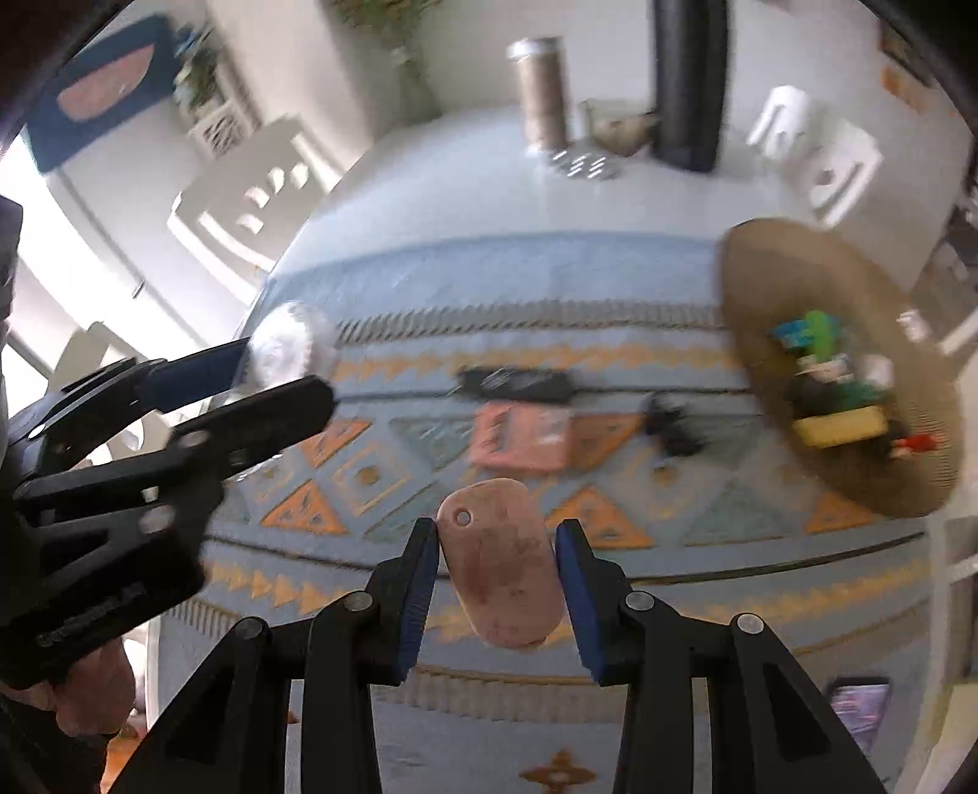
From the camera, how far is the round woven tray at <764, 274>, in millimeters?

Somewhere near 238 mm.

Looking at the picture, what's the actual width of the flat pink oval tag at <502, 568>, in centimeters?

3 cm or so.

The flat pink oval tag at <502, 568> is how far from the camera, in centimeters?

It's about 11 cm away.

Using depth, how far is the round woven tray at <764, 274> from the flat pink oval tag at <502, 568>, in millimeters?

Somewhere around 314 mm.

